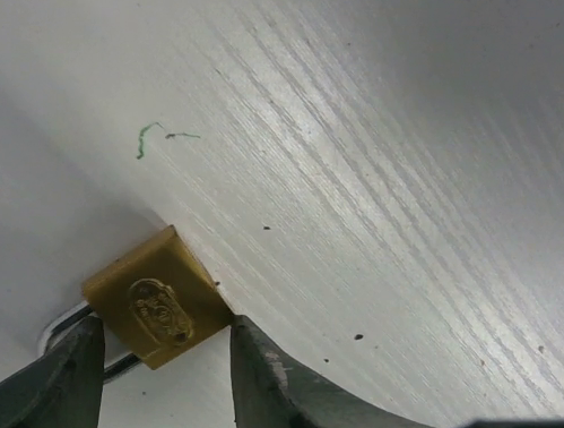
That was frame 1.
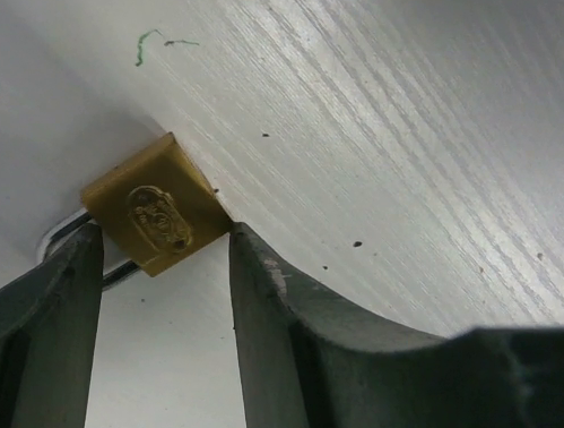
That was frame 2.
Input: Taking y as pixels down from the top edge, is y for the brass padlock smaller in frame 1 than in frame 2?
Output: No.
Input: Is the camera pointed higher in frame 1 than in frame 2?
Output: Yes.
